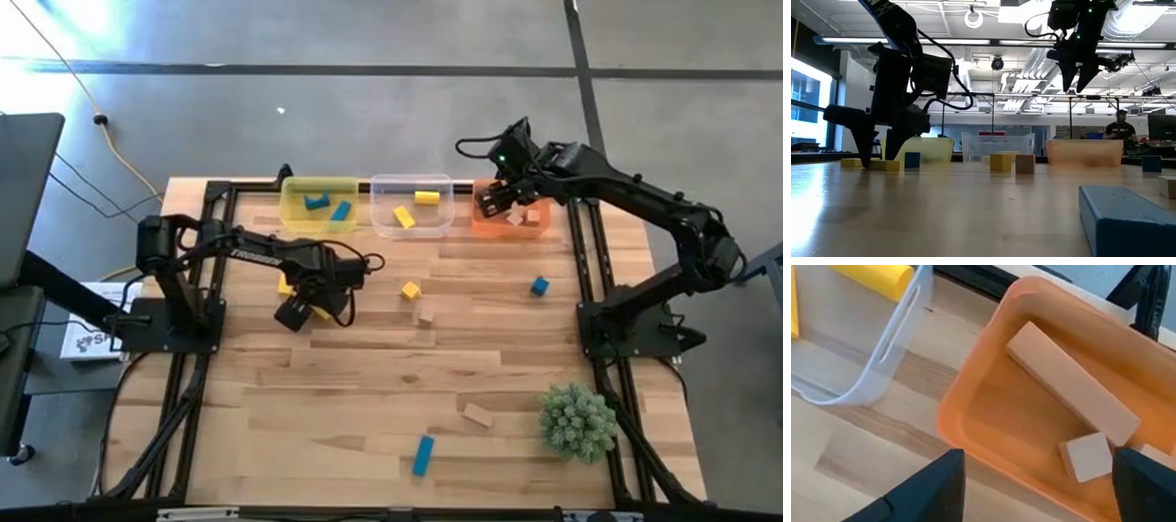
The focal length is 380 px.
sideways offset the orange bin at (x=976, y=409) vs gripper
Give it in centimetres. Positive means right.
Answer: -3.7
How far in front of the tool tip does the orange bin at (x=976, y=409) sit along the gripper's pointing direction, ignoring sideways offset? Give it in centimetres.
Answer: 18.9
